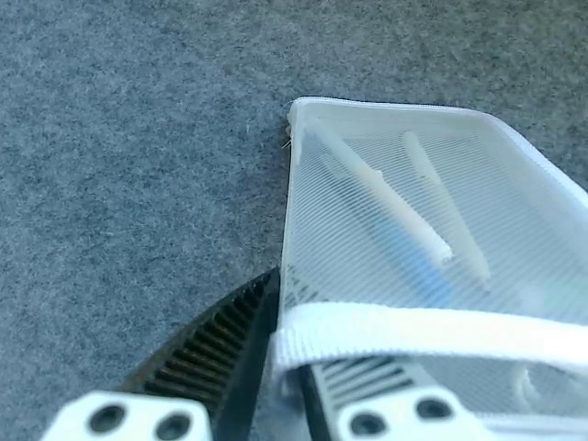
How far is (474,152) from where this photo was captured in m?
0.25

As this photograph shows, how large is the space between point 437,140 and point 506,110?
0.196 ft

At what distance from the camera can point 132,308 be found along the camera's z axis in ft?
0.80

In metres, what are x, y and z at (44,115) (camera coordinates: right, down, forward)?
(-0.166, -0.069, 0.277)

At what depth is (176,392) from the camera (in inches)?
3.40

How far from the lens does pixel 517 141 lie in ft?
0.83

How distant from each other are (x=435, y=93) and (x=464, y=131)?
0.04 m

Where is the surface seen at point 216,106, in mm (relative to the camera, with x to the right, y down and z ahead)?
(-52, -75, 276)

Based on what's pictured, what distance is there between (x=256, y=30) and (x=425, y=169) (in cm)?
15.2

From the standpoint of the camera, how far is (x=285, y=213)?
0.846ft

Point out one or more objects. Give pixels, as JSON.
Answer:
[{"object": "pouch", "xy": [414, 221]}]

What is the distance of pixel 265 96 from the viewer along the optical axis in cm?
27.7

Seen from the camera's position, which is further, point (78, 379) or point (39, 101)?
point (39, 101)

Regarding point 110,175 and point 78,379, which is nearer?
point 78,379

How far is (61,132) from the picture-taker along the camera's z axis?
0.27m

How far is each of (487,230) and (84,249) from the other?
237 mm

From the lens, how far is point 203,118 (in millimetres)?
274

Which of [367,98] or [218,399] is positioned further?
[367,98]
